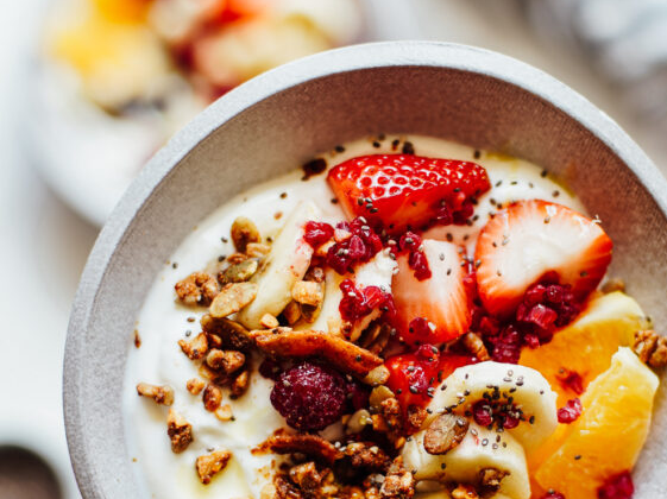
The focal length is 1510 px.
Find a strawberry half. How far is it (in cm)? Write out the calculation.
Location: (407, 189)
Edges: (331, 184), (489, 189)
Apparent size = sqrt((489 - 331)^2 + (189 - 184)^2) = 158 px
Physical size ≈ 4.1 cm
Distance = focal length * physical size / apparent size = 1510 * 4.1 / 158 = 39.2 cm
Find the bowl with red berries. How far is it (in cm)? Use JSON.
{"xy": [392, 377], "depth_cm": 37.7}
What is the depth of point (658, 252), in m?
0.39
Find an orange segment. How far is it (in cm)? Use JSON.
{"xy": [597, 437], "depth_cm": 38.3}
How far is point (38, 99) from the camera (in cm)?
54.7
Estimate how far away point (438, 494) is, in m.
0.38
